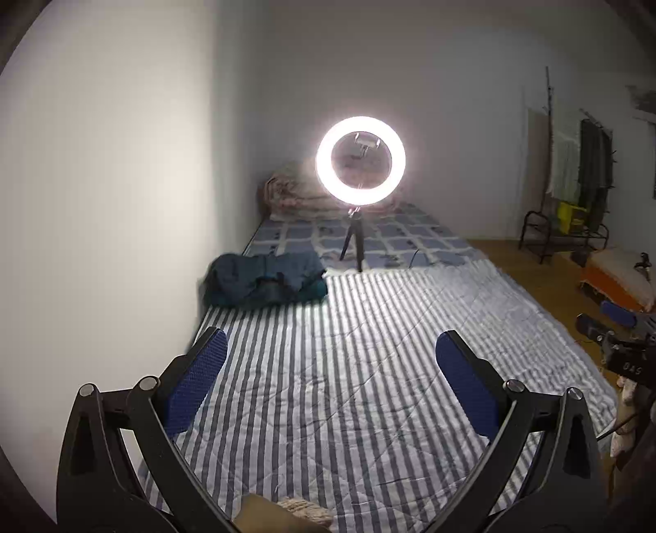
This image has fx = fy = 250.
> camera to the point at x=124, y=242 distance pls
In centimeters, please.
31.2 cm
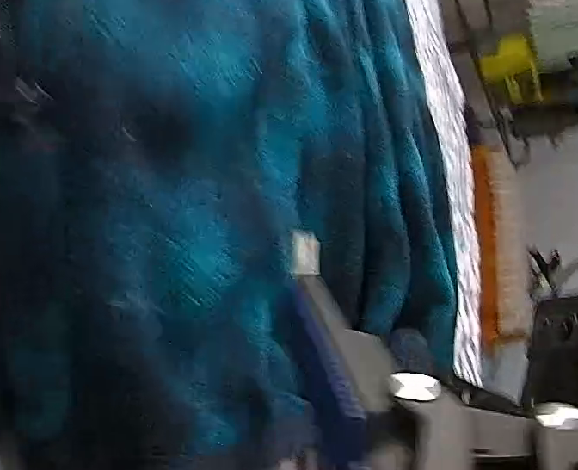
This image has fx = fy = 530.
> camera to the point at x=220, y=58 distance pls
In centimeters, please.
13.7 cm
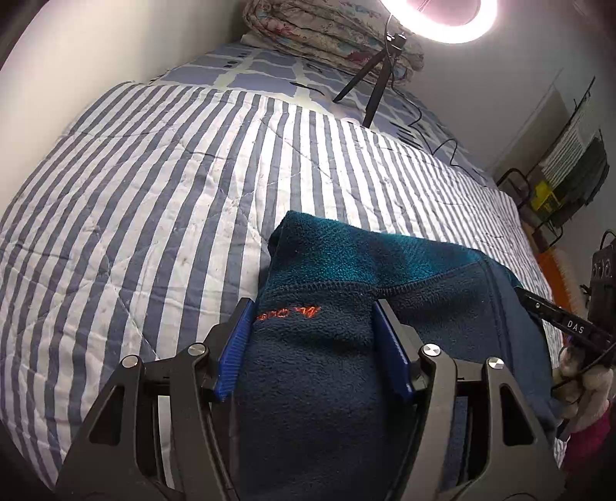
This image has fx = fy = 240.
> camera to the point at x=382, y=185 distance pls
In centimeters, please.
27.1 cm
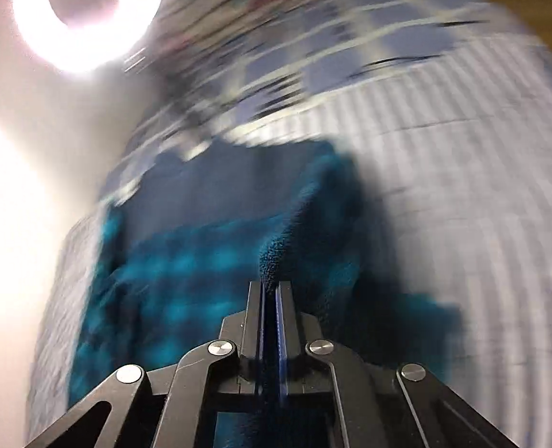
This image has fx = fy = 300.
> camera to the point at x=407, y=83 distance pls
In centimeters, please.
29.8 cm
